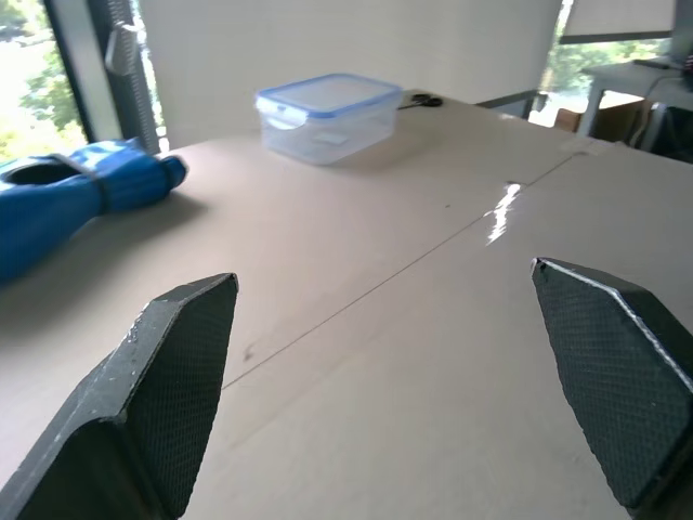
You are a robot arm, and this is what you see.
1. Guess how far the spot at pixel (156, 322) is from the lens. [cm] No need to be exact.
around 7 cm
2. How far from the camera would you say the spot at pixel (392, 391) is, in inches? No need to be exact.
around 11 in
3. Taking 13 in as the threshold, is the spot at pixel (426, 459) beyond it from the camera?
no
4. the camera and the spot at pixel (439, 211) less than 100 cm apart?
yes
